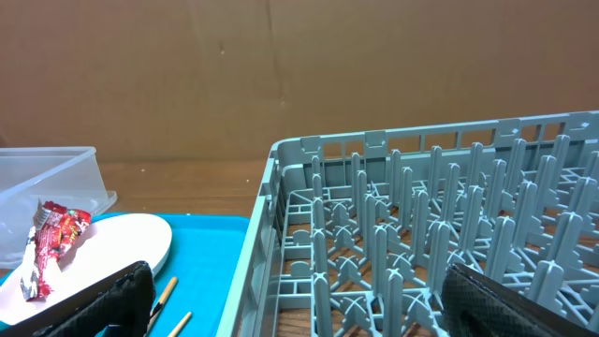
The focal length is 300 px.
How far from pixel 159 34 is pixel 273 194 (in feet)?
1.41

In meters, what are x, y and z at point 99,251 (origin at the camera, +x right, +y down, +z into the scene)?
(-0.266, 0.114, 0.406)

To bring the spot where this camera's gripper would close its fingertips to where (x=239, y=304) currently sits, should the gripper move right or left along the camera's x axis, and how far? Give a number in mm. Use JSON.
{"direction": "left", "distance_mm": 36}

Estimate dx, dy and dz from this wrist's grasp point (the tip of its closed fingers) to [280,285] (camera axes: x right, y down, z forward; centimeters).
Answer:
(-1.7, 8.8, 21.8)

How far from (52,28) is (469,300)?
82.5 centimetres

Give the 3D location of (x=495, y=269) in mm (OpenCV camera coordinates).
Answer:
(175, 90, 265)

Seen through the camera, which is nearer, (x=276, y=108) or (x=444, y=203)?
(x=444, y=203)

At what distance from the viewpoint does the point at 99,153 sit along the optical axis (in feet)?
2.40

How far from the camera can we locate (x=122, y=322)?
81mm

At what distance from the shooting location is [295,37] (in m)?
0.54

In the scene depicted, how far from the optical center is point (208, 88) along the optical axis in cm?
61.2

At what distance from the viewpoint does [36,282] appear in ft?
1.08

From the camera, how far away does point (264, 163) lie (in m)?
0.64

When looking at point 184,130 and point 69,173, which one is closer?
point 69,173

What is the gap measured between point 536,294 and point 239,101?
540 millimetres

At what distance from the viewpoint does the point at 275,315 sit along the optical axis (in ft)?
0.93

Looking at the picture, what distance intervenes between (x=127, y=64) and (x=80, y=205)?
303mm

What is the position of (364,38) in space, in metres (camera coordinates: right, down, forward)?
(0.118, -0.223, 0.525)

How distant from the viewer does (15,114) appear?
2.381 ft

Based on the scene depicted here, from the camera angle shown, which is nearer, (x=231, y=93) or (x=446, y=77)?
(x=446, y=77)

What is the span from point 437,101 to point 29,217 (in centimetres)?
66.6

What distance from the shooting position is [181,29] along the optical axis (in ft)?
1.87

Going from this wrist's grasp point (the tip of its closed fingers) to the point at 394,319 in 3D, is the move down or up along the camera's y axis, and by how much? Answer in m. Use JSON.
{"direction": "down", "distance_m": 0.078}

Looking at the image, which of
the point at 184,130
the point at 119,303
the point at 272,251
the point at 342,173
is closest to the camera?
the point at 119,303

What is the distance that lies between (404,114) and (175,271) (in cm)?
46.3

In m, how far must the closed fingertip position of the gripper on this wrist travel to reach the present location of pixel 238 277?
0.13

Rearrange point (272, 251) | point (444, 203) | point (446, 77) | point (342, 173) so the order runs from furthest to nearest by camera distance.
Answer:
point (446, 77)
point (342, 173)
point (444, 203)
point (272, 251)
